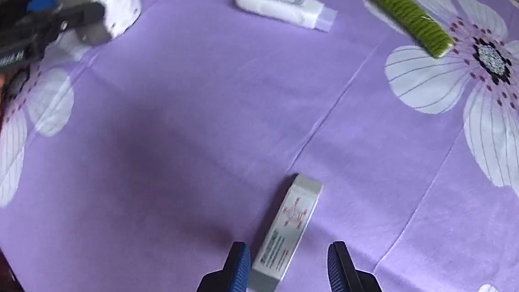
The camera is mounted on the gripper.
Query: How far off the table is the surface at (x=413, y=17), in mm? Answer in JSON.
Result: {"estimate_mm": 17}
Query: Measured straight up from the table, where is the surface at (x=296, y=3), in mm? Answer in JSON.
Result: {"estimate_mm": 16}
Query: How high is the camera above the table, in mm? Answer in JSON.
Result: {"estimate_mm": 146}
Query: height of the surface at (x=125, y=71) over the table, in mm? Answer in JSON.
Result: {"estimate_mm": 0}
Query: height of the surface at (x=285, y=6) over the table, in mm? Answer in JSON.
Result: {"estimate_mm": 16}
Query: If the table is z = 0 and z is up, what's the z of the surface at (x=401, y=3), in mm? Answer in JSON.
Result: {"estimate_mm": 20}
